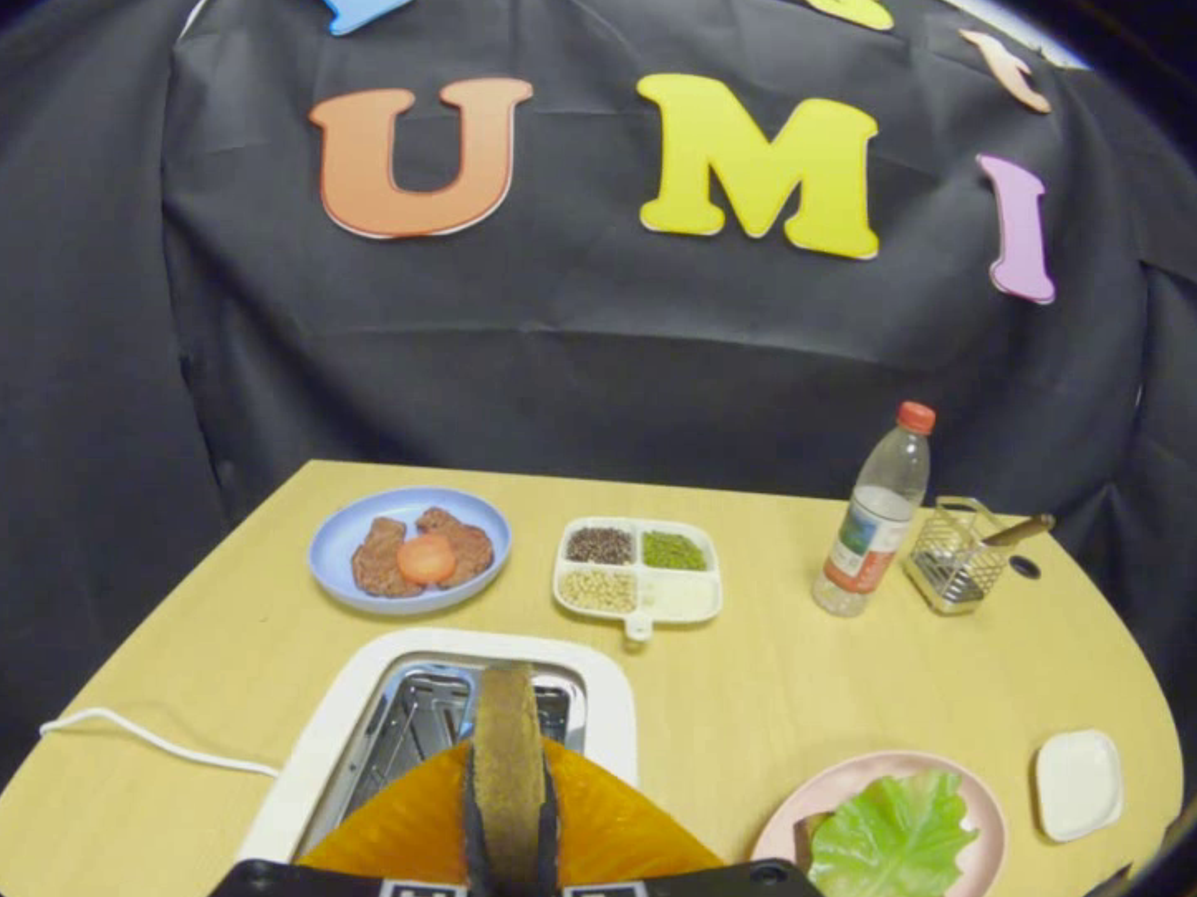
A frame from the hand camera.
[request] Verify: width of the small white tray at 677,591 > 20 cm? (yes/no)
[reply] No.
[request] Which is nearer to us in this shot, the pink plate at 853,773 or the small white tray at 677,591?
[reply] The pink plate.
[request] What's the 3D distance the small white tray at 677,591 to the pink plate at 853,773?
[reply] 24.6 cm.
